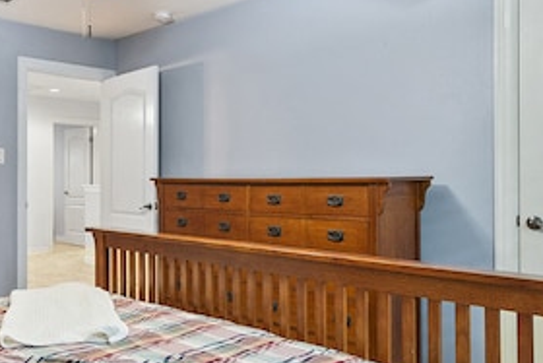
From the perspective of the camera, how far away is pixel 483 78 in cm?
314

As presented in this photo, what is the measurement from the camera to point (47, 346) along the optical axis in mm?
1747

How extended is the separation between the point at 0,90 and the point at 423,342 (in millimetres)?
3125

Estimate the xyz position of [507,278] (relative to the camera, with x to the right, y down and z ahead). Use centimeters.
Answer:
(62, 26, 183)

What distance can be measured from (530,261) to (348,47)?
144 centimetres

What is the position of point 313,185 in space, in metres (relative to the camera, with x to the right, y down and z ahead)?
(0.18, 0.02, 3.09)

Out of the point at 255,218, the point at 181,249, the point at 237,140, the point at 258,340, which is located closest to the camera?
the point at 258,340

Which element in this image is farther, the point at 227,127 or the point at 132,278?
the point at 227,127

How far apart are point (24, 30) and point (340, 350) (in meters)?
3.35

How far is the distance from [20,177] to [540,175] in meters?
3.18

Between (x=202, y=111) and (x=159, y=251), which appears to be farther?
(x=202, y=111)

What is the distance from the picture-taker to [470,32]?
3.18 metres

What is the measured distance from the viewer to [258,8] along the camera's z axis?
397 centimetres

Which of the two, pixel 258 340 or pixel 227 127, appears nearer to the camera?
pixel 258 340

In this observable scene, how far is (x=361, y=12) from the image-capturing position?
3544 mm

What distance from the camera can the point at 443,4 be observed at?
3.26m

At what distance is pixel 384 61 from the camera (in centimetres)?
347

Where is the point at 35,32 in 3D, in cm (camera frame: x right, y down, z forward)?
(-176, -113, 428)

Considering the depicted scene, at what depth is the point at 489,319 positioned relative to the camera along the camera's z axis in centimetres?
186

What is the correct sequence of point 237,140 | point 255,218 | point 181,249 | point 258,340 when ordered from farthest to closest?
point 237,140, point 255,218, point 181,249, point 258,340

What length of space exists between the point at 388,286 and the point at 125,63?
11.3ft

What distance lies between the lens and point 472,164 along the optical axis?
319 cm

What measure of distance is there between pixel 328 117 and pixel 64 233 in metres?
7.05
